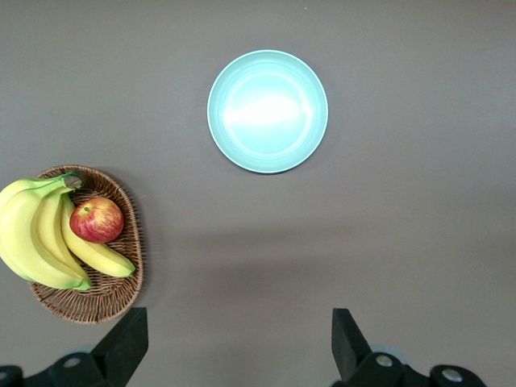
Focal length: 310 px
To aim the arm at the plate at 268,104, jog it 0.9 inches to the right and 7.3 inches up.
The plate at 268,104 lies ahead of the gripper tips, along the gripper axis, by 14.8 inches.
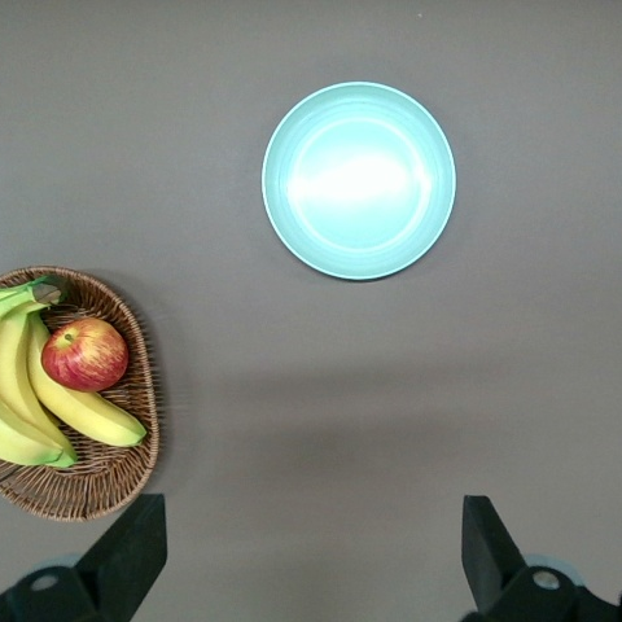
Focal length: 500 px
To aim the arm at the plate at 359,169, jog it 0.9 inches to the right and 7.2 inches up.
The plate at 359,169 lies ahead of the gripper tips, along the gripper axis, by 14.9 inches.
